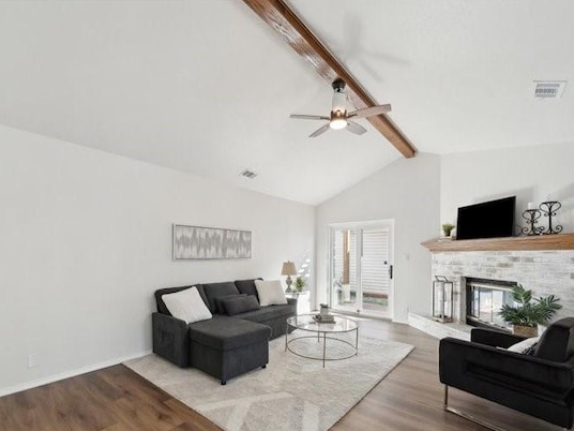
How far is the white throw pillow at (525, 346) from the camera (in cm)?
242.0
